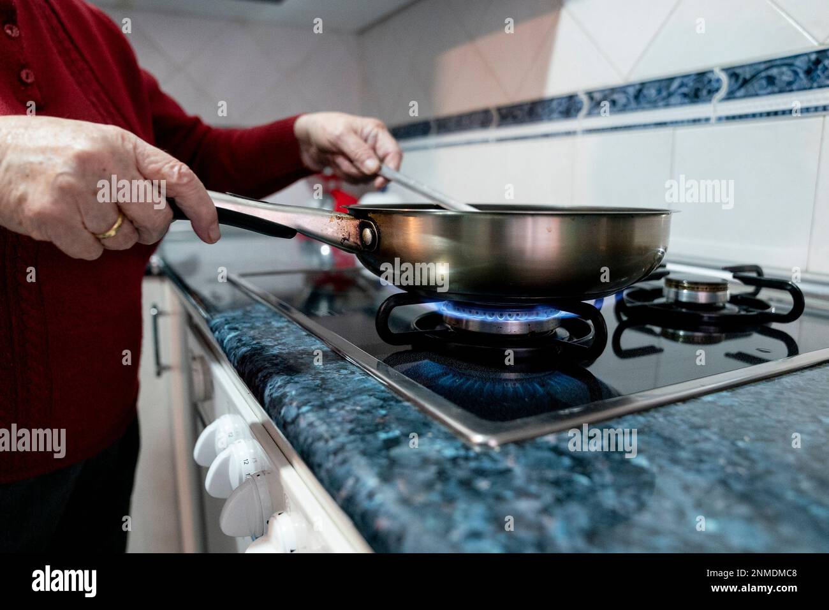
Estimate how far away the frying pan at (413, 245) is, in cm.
42.4
